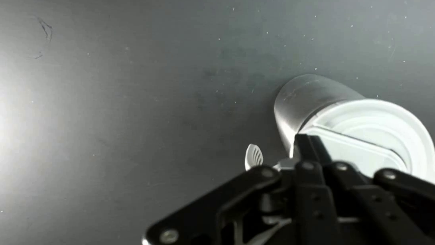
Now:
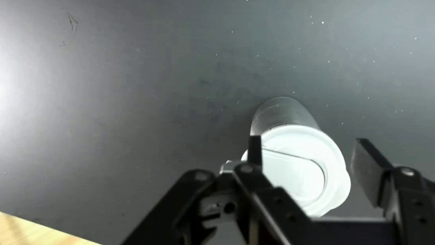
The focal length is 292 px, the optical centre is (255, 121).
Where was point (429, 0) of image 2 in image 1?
out of view
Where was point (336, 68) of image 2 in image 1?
[361, 32]
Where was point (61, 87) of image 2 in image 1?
[47, 105]
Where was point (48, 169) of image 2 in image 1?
[49, 200]
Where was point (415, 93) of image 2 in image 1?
out of view
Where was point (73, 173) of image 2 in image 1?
[78, 200]
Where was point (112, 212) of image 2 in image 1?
[129, 236]
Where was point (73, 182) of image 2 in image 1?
[80, 210]
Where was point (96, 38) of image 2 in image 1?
[76, 42]
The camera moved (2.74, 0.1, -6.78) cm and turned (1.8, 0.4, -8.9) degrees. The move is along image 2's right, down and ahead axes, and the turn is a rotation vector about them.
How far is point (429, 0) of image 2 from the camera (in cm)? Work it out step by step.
In image 1: out of view, so can't triangulate
Estimated depth ~ 44.1 cm
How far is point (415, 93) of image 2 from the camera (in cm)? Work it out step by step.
In image 1: out of view, so can't triangulate
Estimated depth ~ 46.8 cm
